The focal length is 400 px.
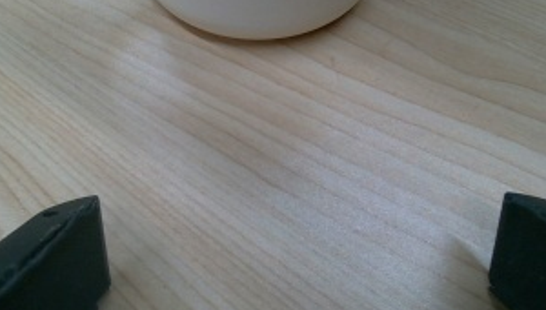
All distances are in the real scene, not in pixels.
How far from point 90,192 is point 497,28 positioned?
140mm

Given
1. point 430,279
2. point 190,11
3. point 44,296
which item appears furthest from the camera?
point 190,11

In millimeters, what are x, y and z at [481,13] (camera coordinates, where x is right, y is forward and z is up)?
(72, 142, 49)

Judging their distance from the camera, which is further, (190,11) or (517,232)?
(190,11)

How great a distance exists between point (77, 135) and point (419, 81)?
10.4 centimetres

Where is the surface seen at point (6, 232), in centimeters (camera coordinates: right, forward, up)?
(-6.8, 9.7, -2.0)

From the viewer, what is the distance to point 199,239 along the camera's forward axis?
9.8 centimetres

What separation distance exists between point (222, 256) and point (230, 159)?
27 millimetres

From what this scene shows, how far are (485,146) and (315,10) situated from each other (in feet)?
0.208

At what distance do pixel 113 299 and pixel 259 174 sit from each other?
0.157 feet

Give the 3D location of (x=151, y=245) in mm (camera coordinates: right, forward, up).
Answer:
(-30, 97, -23)

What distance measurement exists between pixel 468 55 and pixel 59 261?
130mm

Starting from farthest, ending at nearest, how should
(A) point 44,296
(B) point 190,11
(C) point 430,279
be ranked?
(B) point 190,11 → (C) point 430,279 → (A) point 44,296

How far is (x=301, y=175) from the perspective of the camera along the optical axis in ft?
0.353

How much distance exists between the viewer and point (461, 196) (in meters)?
0.106

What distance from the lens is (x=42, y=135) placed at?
112mm

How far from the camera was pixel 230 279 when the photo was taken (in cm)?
9.3

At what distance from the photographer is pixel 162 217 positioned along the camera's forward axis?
0.330ft

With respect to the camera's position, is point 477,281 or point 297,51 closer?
point 477,281

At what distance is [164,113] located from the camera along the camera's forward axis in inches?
4.61

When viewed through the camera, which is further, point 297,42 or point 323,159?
point 297,42

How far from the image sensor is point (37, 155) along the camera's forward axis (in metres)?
0.109

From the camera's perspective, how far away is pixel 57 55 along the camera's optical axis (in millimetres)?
128
